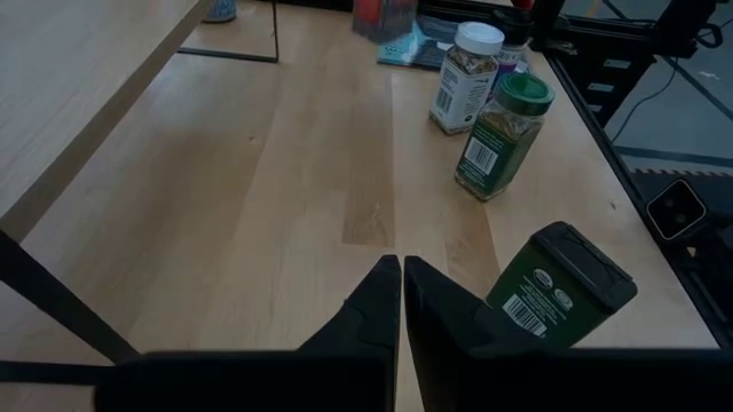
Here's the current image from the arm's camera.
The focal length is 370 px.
approach-axis distance from fingertips to the green-lidded jar near [510, 120]	201mm
lateral gap from the fingertips to the white-capped jar near [470, 68]	right 86mm
the green-lidded jar near [510, 120] left or right of hand	right
the white-capped jar near [470, 68] along-axis distance ahead of gripper	287mm
gripper-frame vertical shift to the white-capped jar near [470, 68]	up 62mm
